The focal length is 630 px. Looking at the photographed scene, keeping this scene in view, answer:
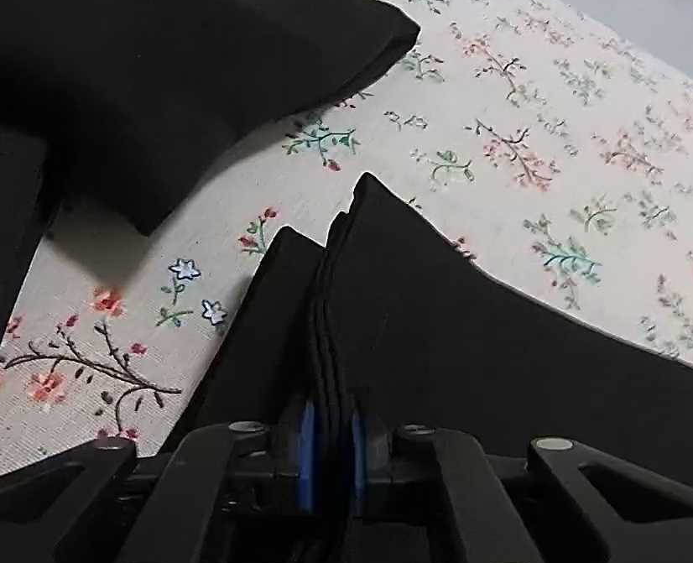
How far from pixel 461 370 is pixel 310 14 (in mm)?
178

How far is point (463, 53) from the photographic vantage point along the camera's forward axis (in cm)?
36.7

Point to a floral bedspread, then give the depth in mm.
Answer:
(560,135), 351 mm

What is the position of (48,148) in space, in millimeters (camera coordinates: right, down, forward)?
(-92, -40, 174)

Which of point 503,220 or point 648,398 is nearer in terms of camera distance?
point 648,398

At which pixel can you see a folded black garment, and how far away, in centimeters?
(80,17), 17.8 centimeters

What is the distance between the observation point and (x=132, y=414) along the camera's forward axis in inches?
6.56

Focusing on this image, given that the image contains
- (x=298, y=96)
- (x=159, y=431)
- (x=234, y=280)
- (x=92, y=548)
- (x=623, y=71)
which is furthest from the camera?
(x=623, y=71)

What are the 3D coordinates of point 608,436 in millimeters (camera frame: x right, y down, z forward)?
(94, 56, 205)

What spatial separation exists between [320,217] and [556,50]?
11.59 inches

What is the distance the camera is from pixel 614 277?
11.18 inches

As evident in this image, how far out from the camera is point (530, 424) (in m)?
0.195

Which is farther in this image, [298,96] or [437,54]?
[437,54]

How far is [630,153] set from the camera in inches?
14.63

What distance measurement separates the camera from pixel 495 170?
30.1 centimetres

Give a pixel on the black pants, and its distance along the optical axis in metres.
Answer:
(517,354), 0.205 metres

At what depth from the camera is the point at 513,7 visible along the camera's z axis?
454mm

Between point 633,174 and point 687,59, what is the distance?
378 millimetres

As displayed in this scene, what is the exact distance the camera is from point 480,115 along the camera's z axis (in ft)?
1.083

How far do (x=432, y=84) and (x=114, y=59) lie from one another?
0.198m
